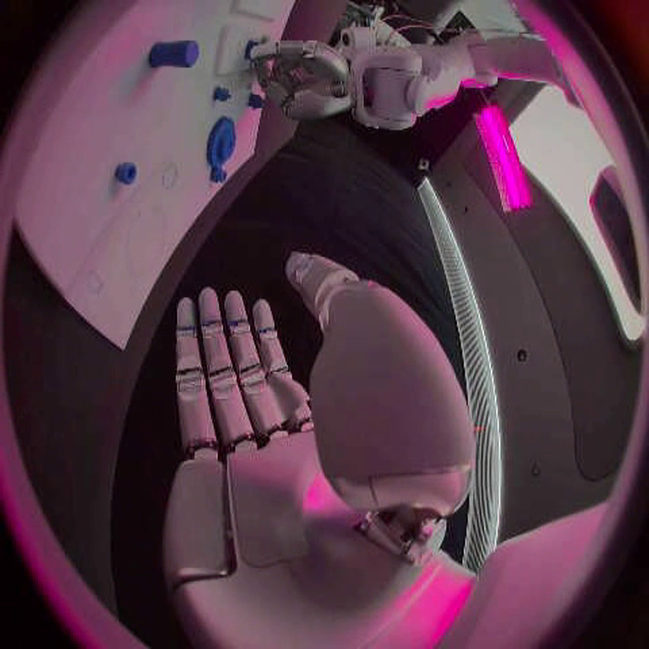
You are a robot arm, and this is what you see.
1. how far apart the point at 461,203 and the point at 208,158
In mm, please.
2624 mm.
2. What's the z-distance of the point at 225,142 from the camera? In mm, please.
181 mm.
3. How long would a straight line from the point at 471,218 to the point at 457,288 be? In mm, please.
776 mm.
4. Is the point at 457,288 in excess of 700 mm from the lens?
Yes.
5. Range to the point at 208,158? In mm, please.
181 mm.
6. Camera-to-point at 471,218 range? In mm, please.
1501 mm.
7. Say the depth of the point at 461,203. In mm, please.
1665 mm.
